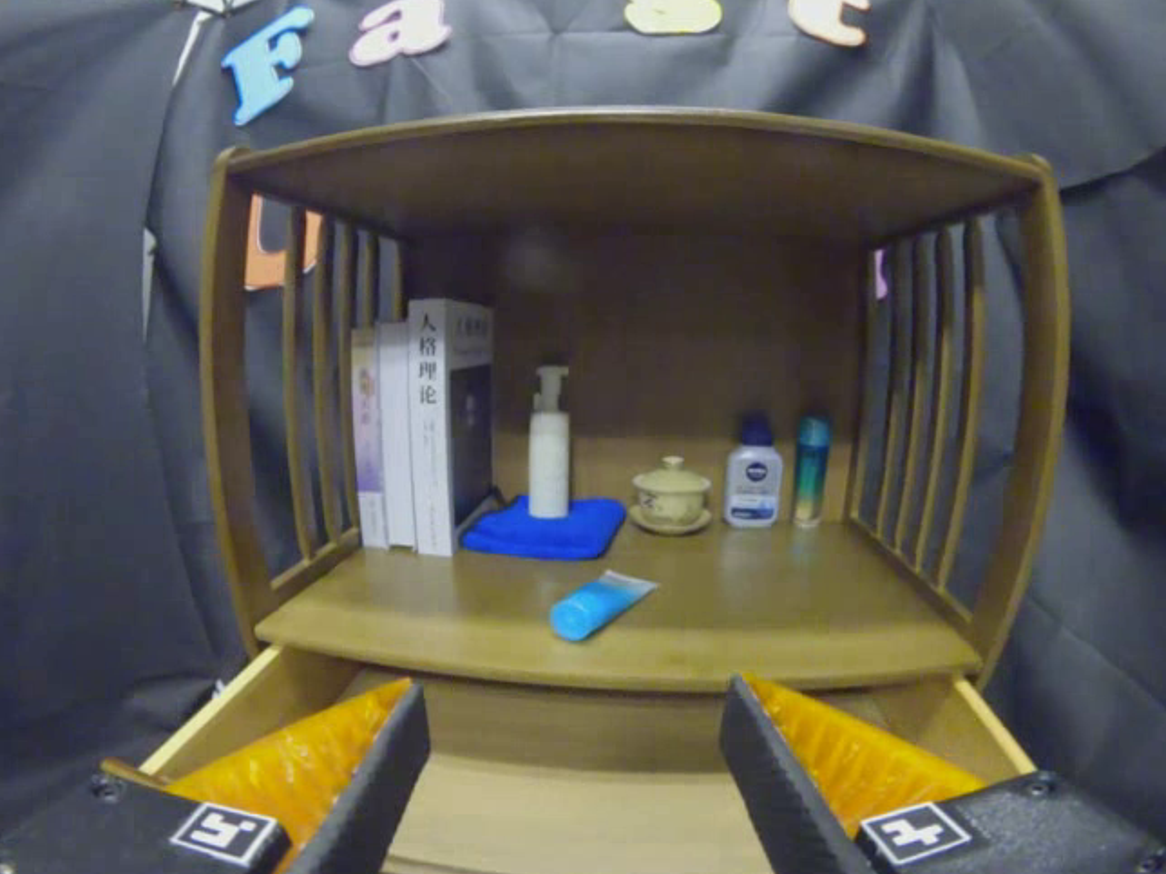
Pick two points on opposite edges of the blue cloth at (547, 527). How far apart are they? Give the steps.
Physical span ≈ 13.9 cm
Endpoints: (474, 525), (616, 530)
Apparent span = sqrt((616 - 474)^2 + (530 - 525)^2) = 142 px
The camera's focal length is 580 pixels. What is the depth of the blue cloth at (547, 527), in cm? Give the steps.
Depth = focal length * physical span / apparent span = 580 * 13.9 / 142 = 56.8 cm
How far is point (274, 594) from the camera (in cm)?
38.9
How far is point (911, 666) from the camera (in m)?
0.316
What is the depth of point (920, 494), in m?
0.459
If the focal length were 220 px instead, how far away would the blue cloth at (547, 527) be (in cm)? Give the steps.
Depth = focal length * physical span / apparent span = 220 * 13.9 / 142 = 21.5 cm
